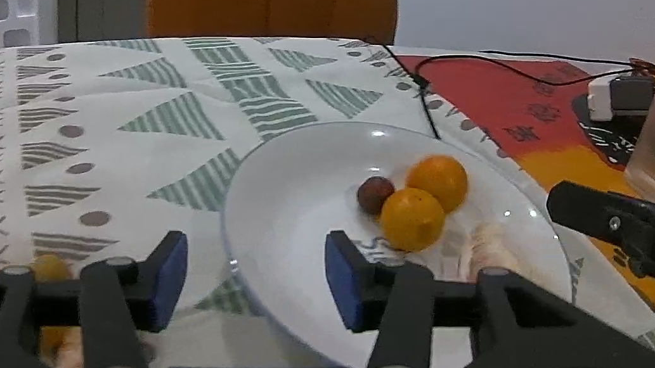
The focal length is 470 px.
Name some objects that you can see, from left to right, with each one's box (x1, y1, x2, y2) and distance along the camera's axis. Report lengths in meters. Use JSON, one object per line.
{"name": "yellow-green fruit", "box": [31, 253, 72, 282], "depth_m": 0.206}
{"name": "orange fruit", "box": [31, 253, 72, 357], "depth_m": 0.205}
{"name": "dark red fruit", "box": [356, 176, 395, 216], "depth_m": 0.283}
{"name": "orange fruit", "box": [379, 187, 445, 252], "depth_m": 0.258}
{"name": "orange fruit", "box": [406, 155, 468, 213], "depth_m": 0.278}
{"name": "white power adapter", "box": [587, 73, 654, 122], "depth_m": 0.502}

